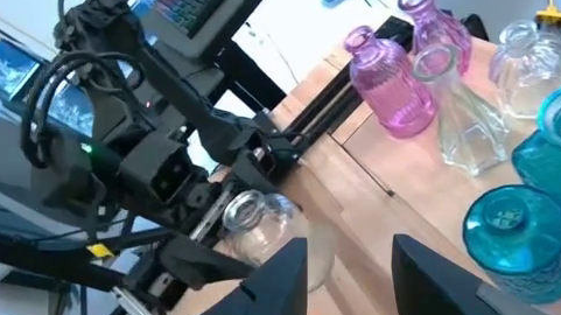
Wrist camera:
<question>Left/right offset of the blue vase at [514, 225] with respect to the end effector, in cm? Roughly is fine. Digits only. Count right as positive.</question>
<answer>11</answer>
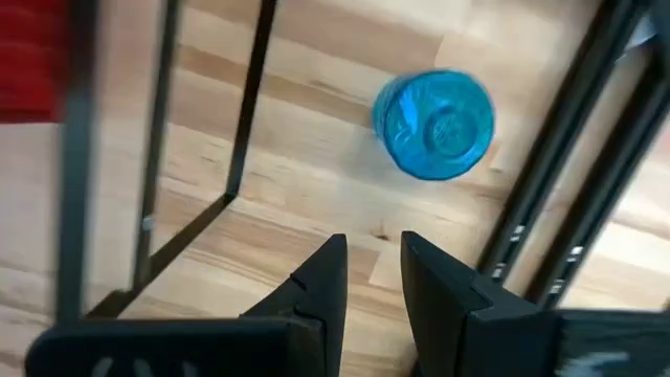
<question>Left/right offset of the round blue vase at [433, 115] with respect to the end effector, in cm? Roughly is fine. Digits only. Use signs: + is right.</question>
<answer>4</answer>
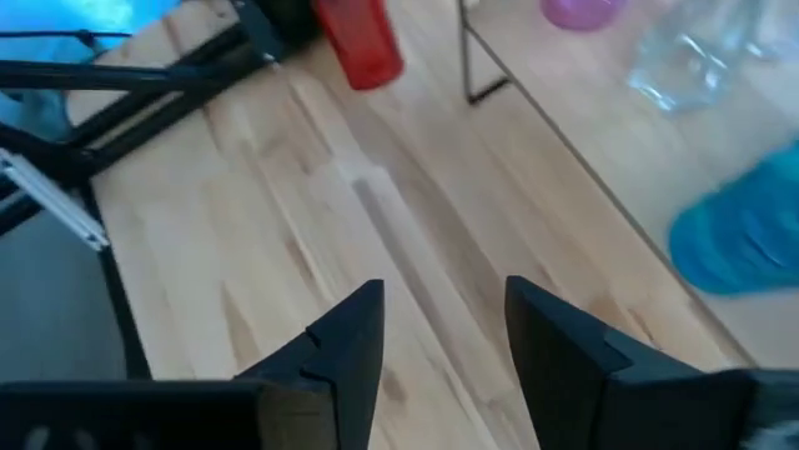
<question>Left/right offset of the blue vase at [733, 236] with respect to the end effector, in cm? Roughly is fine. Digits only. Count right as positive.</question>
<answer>15</answer>
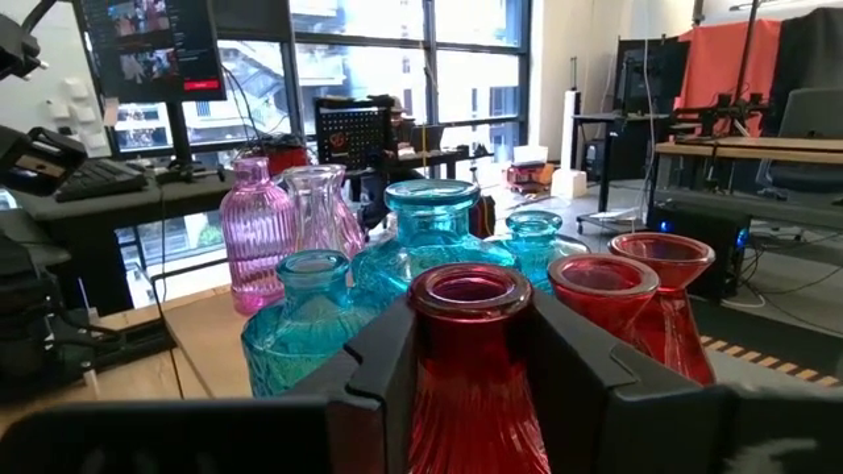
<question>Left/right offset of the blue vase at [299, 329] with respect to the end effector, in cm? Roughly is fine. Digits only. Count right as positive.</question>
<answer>-6</answer>
